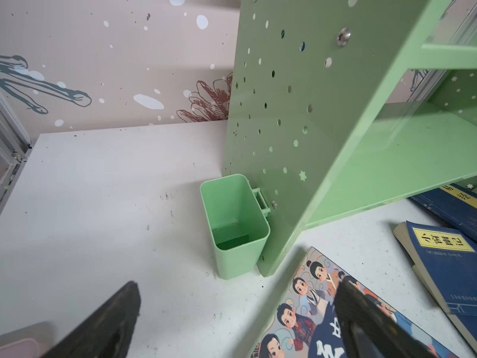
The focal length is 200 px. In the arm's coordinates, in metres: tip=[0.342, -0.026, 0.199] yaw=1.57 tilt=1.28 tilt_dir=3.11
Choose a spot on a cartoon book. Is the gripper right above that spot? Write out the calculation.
Cartoon book: at (302, 332)
Spot straight below the gripper: (217, 357)
Error right in the image ~ 0.093 m
Error up in the image ~ 0.017 m
Image right, in the arm's axes = (cos(yaw), sin(yaw)) = (cos(1.57), sin(1.57)) = (0.001, 1.000)
Image up, in the arm's axes = (-sin(yaw), cos(yaw)) = (-1.000, 0.001)
Move = error right * image right + error up * image up = 0.093 * (0.001, 1.000) + 0.017 * (-1.000, 0.001) = (-0.017, 0.093) m
Goal = tip + move = (0.342, -0.026) + (-0.017, 0.093) = (0.325, 0.067) m
Length of the move = sqrt((-0.017)**2 + 0.093**2) = 0.095 m
Lined up (within 0.02 m)? 0.095 >= 0.02, so no
